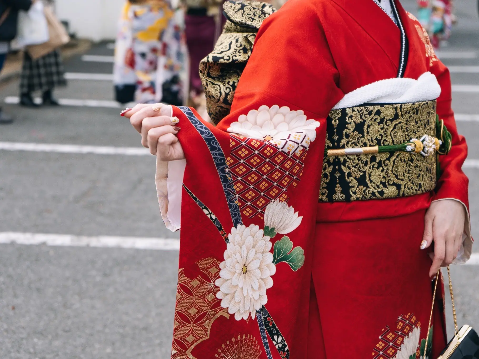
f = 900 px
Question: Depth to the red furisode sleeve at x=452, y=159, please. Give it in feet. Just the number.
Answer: 6.2

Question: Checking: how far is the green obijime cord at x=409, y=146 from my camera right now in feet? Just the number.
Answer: 5.7

